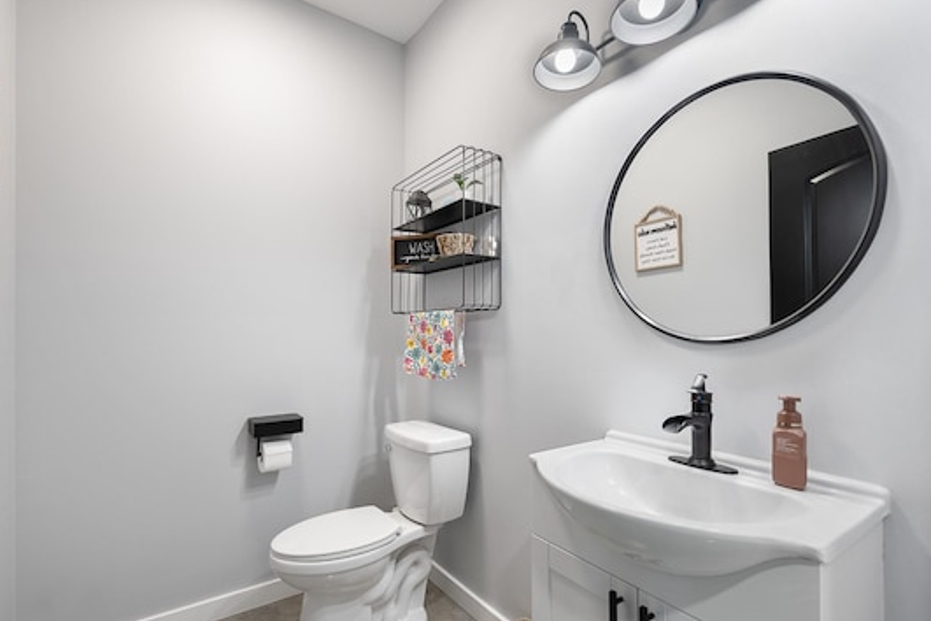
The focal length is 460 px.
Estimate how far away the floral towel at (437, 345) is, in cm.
194.8
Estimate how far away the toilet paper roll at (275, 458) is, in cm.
192.0
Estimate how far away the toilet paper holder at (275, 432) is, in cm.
197.5
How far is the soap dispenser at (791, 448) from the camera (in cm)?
94.5
